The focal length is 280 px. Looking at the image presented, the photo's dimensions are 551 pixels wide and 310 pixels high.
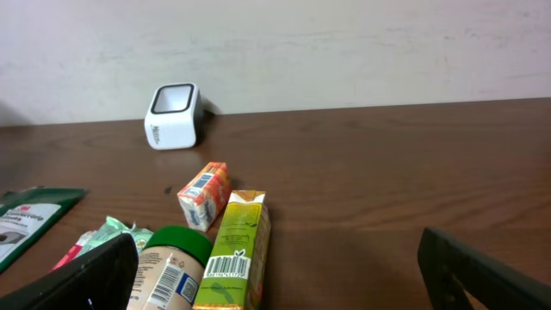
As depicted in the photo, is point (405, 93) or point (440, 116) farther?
point (405, 93)

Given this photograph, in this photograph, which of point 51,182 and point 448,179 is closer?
point 448,179

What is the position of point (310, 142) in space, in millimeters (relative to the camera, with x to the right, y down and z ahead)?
(65, -20, 489)

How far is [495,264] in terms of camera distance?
0.067 meters

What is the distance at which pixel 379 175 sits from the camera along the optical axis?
0.393 metres

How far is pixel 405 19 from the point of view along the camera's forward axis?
0.507m

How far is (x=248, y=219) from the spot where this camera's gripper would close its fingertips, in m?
0.168

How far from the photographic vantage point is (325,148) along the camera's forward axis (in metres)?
0.468

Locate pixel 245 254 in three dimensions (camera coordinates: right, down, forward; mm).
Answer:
(-22, 82, 227)

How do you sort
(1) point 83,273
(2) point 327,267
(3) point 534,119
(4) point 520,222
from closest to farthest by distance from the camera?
(1) point 83,273 → (2) point 327,267 → (4) point 520,222 → (3) point 534,119

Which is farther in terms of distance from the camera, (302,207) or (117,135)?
(117,135)

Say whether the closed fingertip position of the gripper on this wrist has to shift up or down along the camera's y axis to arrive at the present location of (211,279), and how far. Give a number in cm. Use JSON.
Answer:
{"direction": "down", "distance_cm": 6.0}

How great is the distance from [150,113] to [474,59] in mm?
620

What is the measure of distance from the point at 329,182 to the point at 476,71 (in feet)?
1.358

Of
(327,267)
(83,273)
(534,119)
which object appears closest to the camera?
(83,273)

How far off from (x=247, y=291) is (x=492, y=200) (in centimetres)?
31.4

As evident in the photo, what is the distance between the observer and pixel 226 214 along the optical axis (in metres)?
0.269

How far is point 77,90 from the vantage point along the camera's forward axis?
0.626 m

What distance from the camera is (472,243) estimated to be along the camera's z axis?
0.283m

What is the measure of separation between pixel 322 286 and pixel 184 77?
0.498 meters

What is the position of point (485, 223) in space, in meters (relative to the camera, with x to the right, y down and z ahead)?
(0.232, 0.076, 0.303)

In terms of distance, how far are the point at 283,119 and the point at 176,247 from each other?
0.395 metres

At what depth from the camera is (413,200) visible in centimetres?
34.4

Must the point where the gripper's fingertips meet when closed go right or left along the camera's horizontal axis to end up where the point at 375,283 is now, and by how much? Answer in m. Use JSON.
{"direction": "right", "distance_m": 0.095}

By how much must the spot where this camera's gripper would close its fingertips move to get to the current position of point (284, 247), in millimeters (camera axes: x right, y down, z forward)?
(13, 66, 205)

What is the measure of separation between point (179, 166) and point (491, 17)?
1.995ft

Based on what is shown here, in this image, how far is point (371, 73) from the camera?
562 mm
